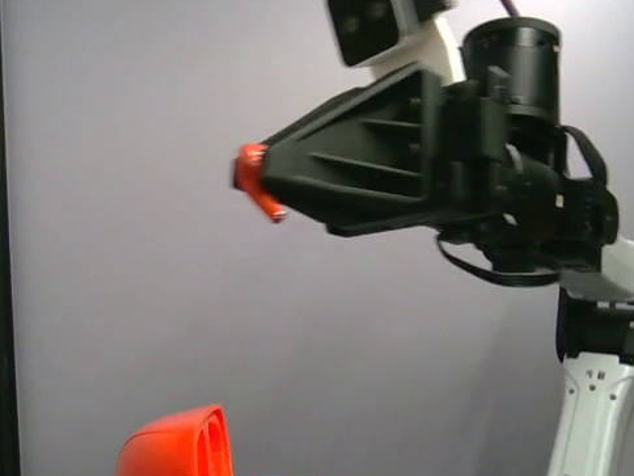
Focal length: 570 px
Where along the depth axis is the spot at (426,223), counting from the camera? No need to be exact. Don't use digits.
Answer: Twenty-six centimetres
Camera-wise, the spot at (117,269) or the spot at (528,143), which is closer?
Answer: The spot at (528,143)
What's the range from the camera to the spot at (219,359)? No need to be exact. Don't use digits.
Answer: Eighty-four centimetres
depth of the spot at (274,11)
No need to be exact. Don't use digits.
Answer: Eighty centimetres
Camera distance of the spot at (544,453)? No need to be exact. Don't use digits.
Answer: Seventy-six centimetres
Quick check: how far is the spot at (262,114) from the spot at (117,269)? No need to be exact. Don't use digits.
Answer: Thirty-two centimetres
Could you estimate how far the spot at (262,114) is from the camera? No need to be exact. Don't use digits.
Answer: Eighty-one centimetres
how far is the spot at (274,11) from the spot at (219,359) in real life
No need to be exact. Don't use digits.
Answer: Fifty-one centimetres
